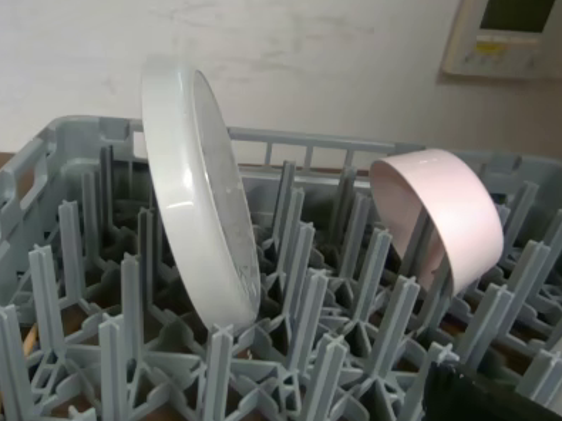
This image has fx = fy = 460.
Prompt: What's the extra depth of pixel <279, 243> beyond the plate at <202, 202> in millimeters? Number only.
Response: 180

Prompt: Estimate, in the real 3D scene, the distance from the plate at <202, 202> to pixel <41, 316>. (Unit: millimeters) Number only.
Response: 135

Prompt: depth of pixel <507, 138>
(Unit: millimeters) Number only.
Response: 688

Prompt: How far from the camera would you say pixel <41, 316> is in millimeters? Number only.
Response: 262

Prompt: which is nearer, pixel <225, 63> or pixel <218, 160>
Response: pixel <218, 160>

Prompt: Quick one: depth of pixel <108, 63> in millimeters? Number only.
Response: 535

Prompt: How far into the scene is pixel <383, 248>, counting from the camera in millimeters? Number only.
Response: 330

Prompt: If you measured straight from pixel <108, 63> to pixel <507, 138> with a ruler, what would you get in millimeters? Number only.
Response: 543

